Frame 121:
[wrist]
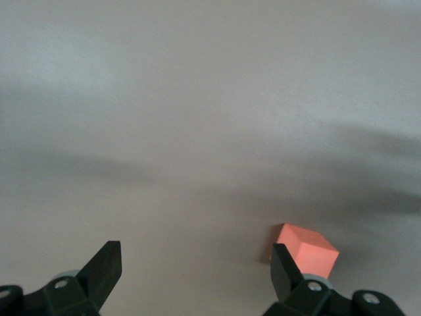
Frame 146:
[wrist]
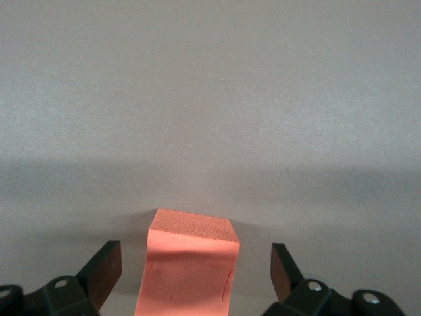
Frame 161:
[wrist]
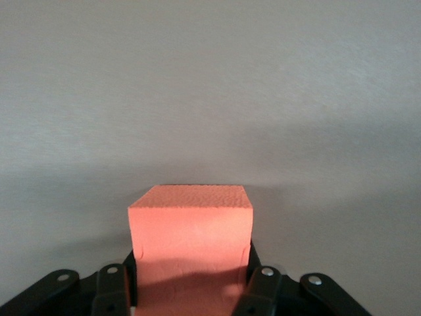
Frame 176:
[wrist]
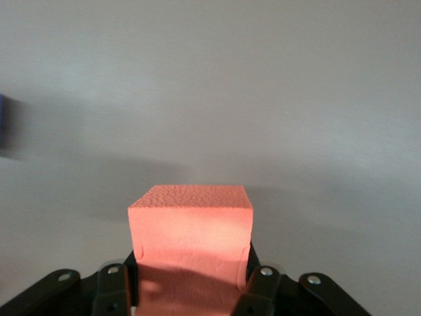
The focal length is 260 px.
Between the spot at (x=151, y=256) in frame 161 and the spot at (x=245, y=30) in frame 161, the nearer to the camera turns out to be the spot at (x=151, y=256) in frame 161.
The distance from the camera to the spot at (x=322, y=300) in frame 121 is 10 centimetres.
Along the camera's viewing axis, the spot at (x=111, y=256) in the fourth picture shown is 27 centimetres out.
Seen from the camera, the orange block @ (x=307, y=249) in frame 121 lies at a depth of 33 centimetres.
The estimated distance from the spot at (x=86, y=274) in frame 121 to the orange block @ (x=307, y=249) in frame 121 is 29 centimetres.
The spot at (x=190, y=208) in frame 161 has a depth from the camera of 12 centimetres.
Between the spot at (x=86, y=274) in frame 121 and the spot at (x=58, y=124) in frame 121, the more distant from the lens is the spot at (x=58, y=124) in frame 121.
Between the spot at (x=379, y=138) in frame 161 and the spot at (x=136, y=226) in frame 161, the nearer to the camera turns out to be the spot at (x=136, y=226) in frame 161.
